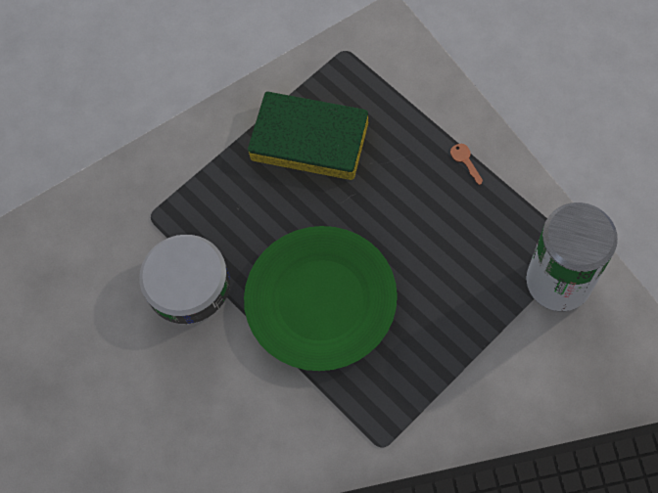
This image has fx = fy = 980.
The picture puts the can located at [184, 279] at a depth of 0.96 m.
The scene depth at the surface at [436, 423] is 0.93 m.
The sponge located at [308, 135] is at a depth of 1.02 m.
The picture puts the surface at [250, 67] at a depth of 2.15 m.
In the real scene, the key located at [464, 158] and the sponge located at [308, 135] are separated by 0.17 m, point to point.
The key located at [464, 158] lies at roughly 1.02 m from the camera.
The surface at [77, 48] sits 2.19 m from the camera.
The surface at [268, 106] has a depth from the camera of 1.04 m.
